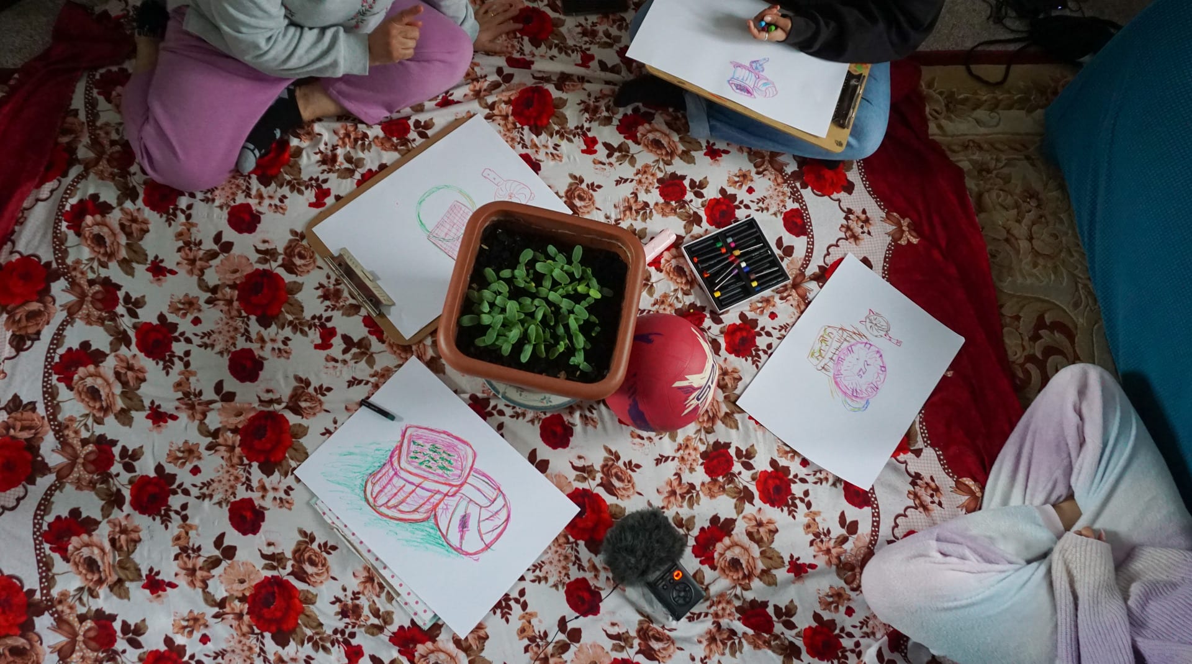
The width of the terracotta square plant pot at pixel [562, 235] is twenty-two centimetres.
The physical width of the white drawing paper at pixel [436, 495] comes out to twenty-four centimetres.
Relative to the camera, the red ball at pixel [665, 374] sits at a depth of one hundred two centimetres.
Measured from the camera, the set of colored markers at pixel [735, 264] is one hundred twenty-seven centimetres away.
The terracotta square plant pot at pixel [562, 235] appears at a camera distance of ninety-seven centimetres.
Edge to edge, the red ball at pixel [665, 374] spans fifteen centimetres.
